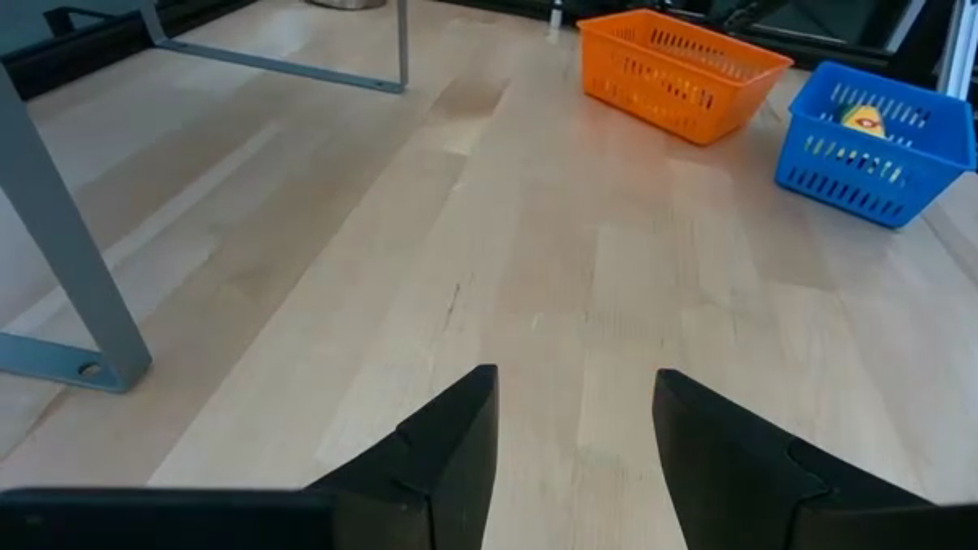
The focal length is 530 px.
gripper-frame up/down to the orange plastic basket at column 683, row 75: Up 77 millimetres
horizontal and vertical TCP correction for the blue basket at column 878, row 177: Right 220 millimetres, up 12 millimetres
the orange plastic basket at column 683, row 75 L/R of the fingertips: Right
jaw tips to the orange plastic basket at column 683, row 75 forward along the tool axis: 338 millimetres
